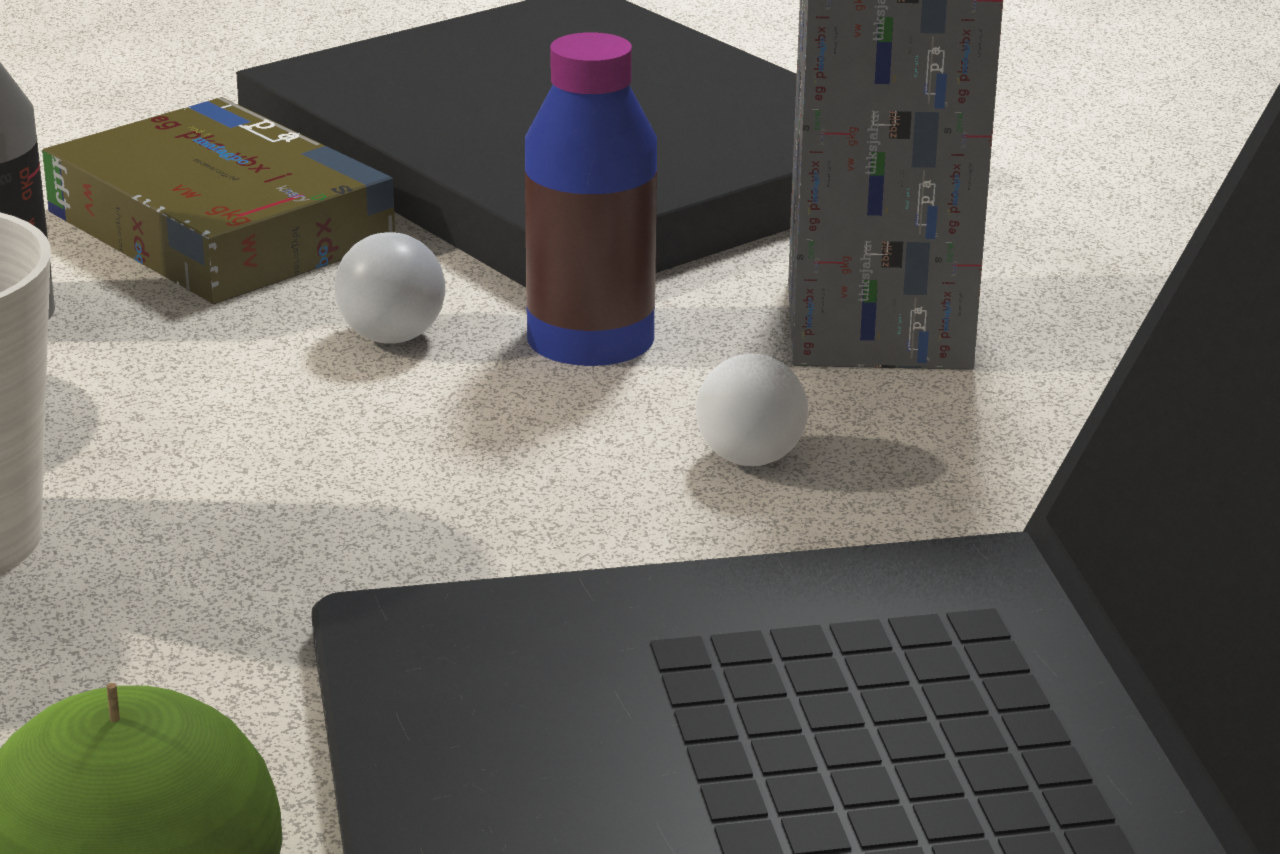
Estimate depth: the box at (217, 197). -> about 106 cm
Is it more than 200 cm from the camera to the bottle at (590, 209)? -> no
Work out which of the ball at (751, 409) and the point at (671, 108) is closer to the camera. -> the ball at (751, 409)
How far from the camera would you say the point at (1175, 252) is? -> about 109 cm
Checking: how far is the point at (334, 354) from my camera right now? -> about 100 cm
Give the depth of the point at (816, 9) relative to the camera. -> about 93 cm
